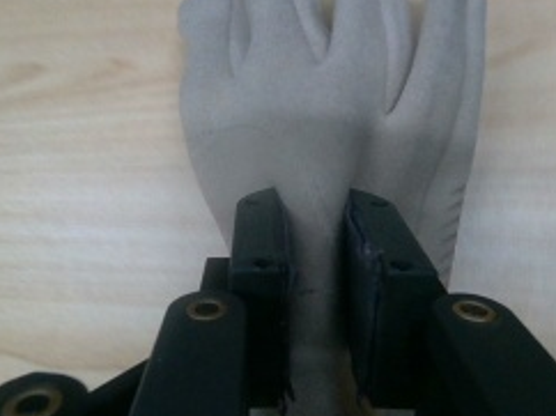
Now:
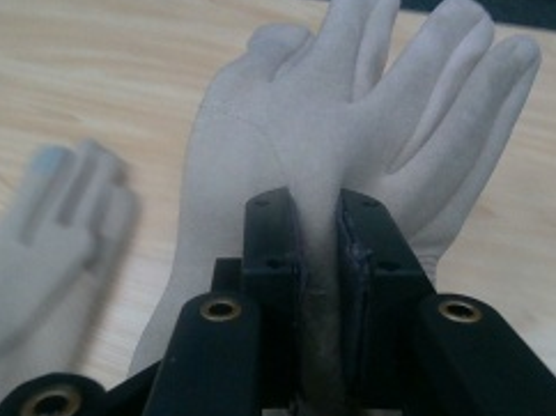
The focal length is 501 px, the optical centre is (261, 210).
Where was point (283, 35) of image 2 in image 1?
moved
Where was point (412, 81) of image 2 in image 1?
moved
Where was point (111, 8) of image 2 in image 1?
out of view
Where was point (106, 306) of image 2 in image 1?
out of view
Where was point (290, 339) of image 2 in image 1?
on the gripper
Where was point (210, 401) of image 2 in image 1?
on the gripper
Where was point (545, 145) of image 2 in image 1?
out of view
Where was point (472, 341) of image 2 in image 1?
on the gripper
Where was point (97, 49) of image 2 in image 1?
out of view
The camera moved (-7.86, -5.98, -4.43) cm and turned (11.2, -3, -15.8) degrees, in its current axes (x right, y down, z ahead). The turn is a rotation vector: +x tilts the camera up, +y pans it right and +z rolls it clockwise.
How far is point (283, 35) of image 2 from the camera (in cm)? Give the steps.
In image 1: it moved, so can't triangulate
Depth by eye ≈ 14.1 cm
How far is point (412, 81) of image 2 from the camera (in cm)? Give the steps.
In image 1: it moved, so can't triangulate
Depth by eye ≈ 11.3 cm
